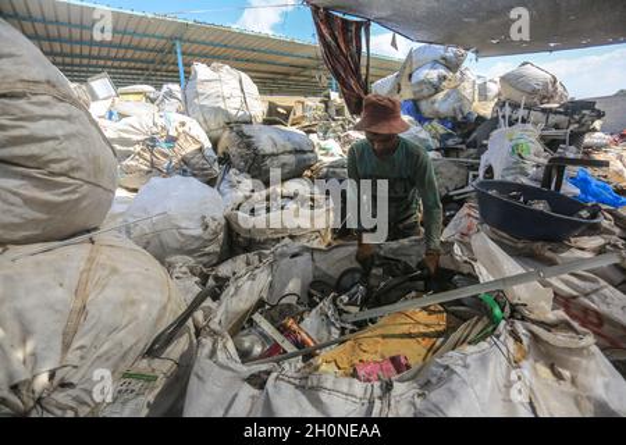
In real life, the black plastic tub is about 66 centimeters long.
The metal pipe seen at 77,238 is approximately 2 centimeters in width.
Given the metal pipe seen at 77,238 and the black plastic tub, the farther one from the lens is the black plastic tub.
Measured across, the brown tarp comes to 51 centimeters.
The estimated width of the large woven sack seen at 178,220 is 64 centimeters.
